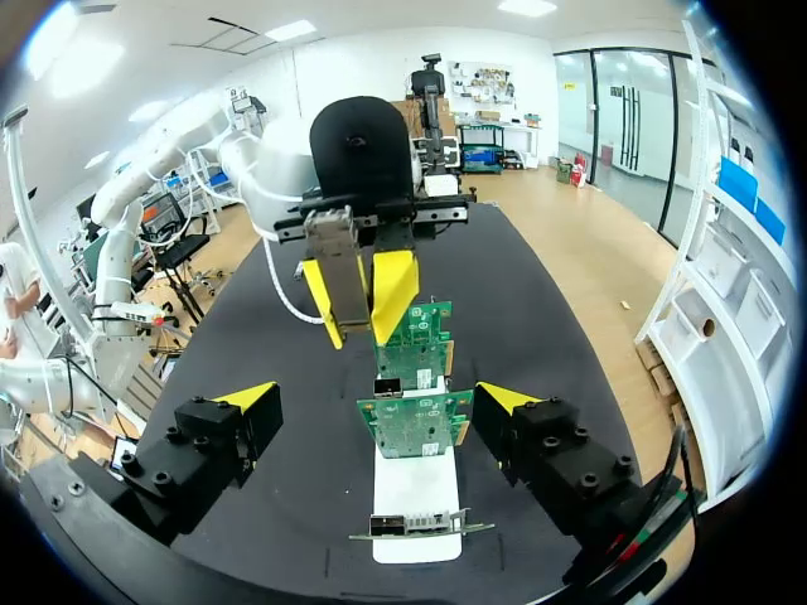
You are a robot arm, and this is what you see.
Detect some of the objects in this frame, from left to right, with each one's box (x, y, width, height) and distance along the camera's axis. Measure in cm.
- green circuit board: [357, 389, 116, 70], 15.8 cm
- green circuit board: [376, 301, 78, 90], 22.5 cm
- tool pegboard: [446, 62, 70, 46], 291.8 cm
- blue storage bin: [464, 149, 32, 15], 330.4 cm

